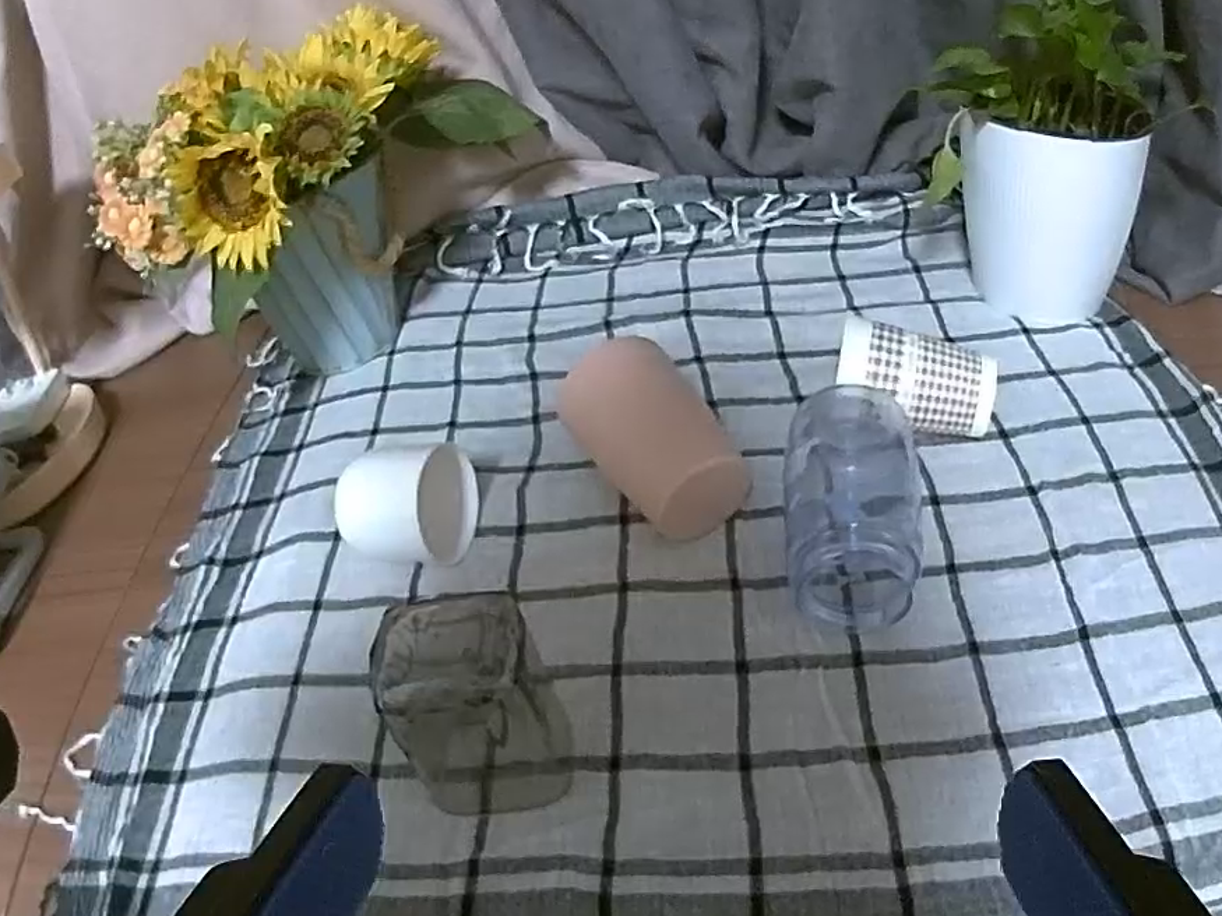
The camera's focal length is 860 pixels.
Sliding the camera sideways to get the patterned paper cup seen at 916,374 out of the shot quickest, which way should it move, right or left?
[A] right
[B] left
B
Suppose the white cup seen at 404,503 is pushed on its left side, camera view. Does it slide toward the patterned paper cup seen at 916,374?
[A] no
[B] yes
B
